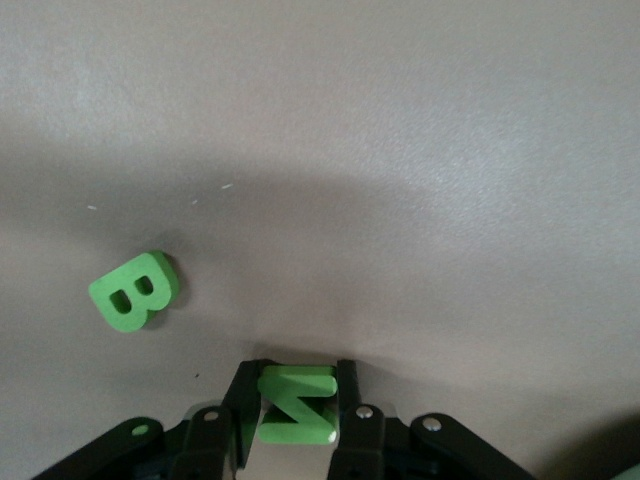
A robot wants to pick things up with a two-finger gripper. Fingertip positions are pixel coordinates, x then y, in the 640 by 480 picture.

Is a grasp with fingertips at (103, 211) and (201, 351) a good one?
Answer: Yes

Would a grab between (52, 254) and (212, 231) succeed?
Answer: No

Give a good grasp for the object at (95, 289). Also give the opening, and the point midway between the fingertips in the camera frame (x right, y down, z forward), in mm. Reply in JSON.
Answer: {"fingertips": [[111, 240], [171, 341]], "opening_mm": 47, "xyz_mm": [-73, 20, 155]}

